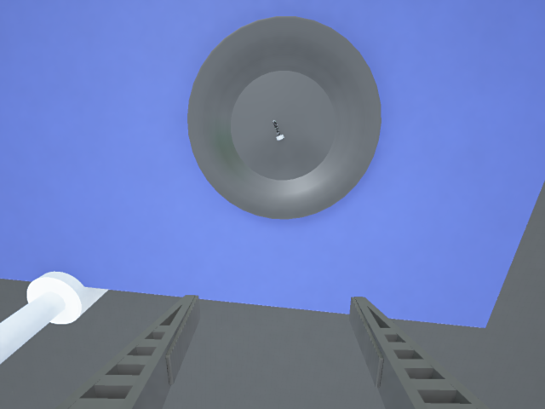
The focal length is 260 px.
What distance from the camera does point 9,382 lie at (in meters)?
1.449

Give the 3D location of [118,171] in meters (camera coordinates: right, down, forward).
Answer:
(-0.218, -0.047, 0.366)

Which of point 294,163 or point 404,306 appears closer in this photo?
point 294,163

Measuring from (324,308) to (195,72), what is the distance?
39.0 centimetres

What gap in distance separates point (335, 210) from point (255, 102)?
0.180 metres

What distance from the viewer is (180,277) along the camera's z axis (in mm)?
413

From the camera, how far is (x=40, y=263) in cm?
42.0

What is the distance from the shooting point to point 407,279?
39.1 centimetres

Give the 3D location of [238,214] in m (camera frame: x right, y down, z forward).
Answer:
(-0.050, 0.014, 0.375)

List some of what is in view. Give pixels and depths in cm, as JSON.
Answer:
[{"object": "bolt", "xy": [279, 135], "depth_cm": 32.9}, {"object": "plate", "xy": [304, 108], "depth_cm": 32.3}]

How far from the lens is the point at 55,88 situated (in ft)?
1.106

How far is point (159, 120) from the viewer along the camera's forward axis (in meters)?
0.342

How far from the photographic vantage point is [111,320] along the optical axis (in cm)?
127.6

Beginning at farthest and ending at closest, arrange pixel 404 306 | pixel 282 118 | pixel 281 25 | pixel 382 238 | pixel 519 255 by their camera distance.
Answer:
pixel 519 255 → pixel 404 306 → pixel 382 238 → pixel 282 118 → pixel 281 25

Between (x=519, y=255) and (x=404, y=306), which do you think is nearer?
(x=404, y=306)

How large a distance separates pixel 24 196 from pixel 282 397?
4.870ft

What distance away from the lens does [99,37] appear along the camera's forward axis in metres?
0.316

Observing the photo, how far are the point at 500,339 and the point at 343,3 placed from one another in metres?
1.557
